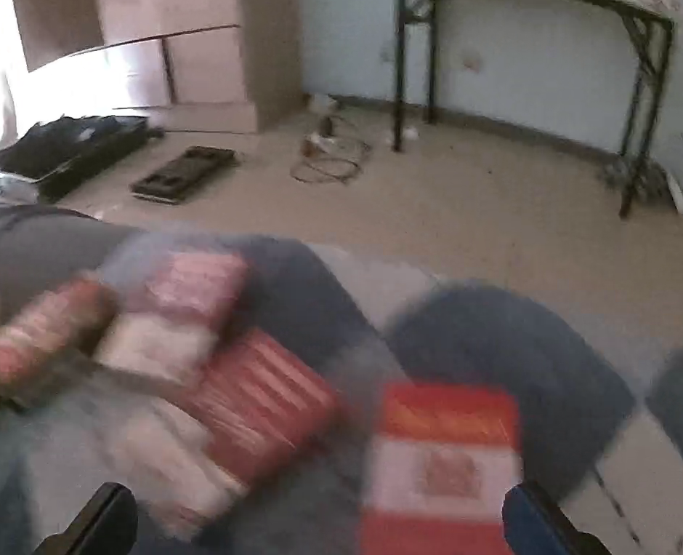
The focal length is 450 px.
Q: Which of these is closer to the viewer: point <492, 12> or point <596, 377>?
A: Point <596, 377>.
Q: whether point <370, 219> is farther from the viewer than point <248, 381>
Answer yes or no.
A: Yes.
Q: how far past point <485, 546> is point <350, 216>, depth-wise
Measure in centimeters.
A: About 112.9 cm.
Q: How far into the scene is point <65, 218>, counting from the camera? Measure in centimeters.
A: About 38.9 cm.
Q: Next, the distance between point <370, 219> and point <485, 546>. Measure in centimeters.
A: About 114.4 cm.
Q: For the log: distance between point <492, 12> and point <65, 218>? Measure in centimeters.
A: About 175.1 cm.
